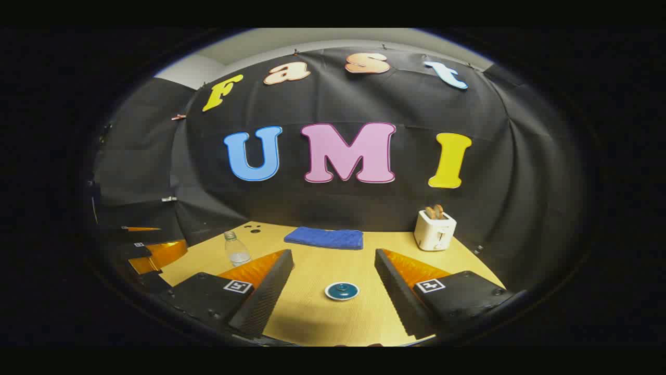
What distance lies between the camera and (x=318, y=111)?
24.00 inches

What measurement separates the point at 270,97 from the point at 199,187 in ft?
2.246

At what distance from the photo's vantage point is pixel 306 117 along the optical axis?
2.045 ft

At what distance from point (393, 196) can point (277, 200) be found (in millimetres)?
539

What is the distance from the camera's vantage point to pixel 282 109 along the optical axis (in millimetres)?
621

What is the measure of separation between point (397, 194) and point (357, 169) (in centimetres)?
21.0

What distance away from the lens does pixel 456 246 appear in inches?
23.03

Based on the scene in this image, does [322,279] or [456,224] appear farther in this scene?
[456,224]

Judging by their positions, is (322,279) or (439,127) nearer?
(322,279)

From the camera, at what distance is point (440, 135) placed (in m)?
0.549

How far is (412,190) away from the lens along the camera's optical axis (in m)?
0.661

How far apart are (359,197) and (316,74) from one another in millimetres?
654

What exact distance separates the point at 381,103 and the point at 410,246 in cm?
70.3

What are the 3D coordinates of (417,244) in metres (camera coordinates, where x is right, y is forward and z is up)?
(0.384, 0.669, -0.273)

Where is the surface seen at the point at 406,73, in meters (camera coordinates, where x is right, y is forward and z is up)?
(0.314, 0.498, 0.584)

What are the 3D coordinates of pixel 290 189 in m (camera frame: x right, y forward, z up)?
(-0.196, 0.738, 0.010)

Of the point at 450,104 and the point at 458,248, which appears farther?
the point at 458,248

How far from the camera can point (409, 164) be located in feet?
2.044

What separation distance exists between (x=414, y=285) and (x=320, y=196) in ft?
2.182

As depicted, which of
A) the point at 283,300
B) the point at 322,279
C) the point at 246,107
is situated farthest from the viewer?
the point at 246,107

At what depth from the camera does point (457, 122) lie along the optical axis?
1.682 ft

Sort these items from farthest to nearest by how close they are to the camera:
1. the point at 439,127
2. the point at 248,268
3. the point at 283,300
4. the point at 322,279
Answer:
the point at 439,127 → the point at 322,279 → the point at 283,300 → the point at 248,268

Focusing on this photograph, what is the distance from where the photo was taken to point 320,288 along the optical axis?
1.353ft
